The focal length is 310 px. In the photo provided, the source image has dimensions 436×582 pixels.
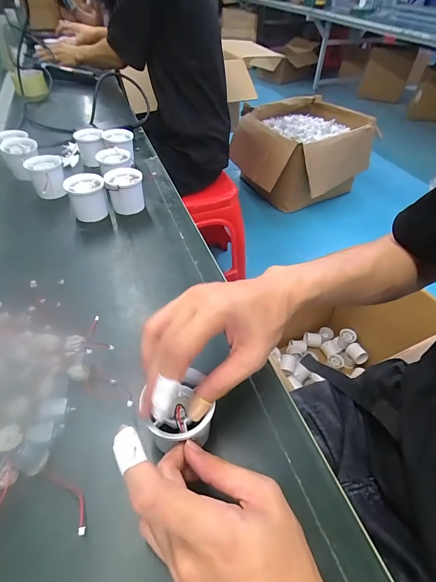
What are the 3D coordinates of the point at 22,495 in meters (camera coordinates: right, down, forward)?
(-0.144, 0.150, 0.228)

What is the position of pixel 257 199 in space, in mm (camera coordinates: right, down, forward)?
(223, -521, 1763)

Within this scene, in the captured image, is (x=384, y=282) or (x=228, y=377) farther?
(x=384, y=282)

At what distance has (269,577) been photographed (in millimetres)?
158

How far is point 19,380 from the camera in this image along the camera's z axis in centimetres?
27.4

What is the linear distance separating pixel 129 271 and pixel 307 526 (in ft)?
1.04

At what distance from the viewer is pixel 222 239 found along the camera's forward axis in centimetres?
149.0

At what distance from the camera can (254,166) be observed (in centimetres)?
163.6

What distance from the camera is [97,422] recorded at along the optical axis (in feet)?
0.90

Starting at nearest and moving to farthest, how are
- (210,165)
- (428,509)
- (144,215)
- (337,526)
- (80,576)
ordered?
(80,576) → (337,526) → (428,509) → (144,215) → (210,165)

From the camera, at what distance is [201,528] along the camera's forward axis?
0.503 feet

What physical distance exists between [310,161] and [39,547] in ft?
5.46

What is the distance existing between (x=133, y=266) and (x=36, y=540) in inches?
11.14

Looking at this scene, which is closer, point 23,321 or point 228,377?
point 228,377

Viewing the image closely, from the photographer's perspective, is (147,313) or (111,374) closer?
(111,374)

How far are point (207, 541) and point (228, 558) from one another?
0.045 ft

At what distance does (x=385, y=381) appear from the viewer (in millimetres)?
403

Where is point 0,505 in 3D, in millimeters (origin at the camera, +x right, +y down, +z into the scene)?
(-155, 153, 222)

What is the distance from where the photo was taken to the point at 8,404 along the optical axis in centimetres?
26.2

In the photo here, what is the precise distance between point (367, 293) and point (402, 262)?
0.06m

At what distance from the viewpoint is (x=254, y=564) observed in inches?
6.13

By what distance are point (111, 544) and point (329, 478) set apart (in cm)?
17.0

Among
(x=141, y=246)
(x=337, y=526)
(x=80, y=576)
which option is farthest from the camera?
(x=141, y=246)
